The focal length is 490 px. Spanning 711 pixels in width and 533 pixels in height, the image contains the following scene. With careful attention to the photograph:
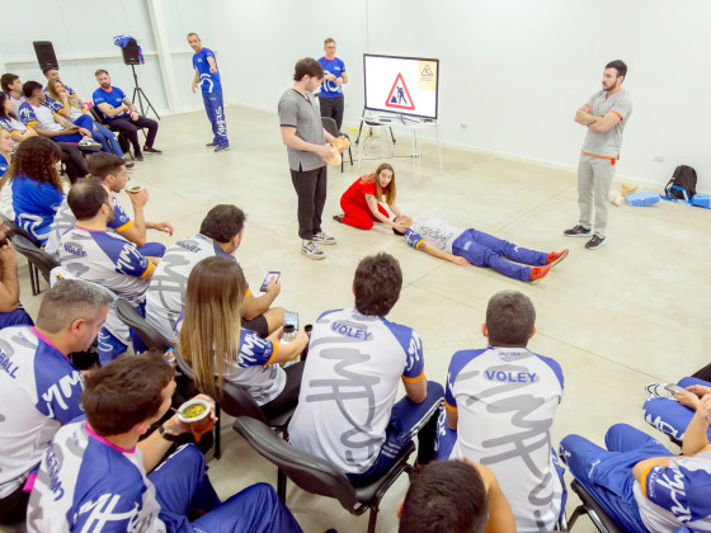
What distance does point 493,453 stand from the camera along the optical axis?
4.89 ft

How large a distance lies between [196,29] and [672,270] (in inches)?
386

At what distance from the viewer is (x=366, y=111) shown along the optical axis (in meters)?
7.17

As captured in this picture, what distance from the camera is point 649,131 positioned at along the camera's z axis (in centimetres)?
556

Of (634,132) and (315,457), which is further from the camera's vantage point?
(634,132)

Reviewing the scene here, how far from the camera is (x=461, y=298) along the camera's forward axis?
363cm

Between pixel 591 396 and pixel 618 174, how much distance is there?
4311mm

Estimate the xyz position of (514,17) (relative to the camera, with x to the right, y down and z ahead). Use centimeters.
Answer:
(210, -328, 621)

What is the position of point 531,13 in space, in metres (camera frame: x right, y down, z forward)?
(2.27, -3.26, 6.06)

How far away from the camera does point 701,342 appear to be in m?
3.06

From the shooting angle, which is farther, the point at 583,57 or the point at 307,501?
the point at 583,57

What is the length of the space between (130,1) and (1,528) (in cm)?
978

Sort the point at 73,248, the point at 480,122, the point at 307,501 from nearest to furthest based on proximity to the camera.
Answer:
the point at 307,501, the point at 73,248, the point at 480,122

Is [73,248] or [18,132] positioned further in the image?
[18,132]

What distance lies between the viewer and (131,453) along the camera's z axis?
4.64 feet

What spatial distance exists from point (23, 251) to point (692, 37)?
6.34 m

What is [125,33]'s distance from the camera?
30.4 ft

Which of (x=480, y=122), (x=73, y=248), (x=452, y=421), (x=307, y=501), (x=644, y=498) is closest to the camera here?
(x=644, y=498)

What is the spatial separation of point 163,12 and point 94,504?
1028cm

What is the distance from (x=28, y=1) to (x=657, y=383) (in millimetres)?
10090

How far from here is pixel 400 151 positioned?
24.3 ft

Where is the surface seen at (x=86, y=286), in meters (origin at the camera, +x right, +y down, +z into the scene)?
(-1.00, 0.07, 1.94)

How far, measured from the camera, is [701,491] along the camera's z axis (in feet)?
4.26
